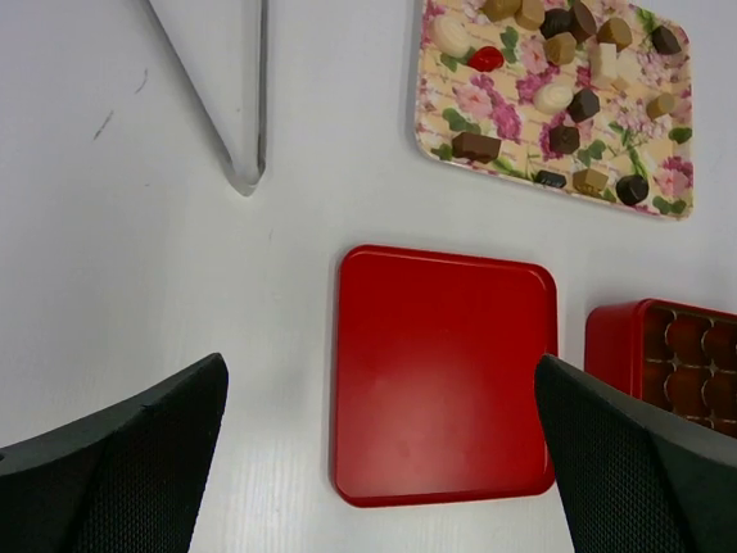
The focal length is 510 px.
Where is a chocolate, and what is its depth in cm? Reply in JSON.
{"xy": [471, 146], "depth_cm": 39.9}
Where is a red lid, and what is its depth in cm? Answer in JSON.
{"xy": [443, 336], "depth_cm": 39.0}
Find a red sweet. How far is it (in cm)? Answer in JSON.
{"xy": [488, 58], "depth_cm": 42.1}
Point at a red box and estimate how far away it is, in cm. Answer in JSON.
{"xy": [717, 368], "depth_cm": 42.9}
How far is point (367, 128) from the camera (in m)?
0.39
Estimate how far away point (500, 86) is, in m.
0.43
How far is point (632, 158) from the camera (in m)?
0.48
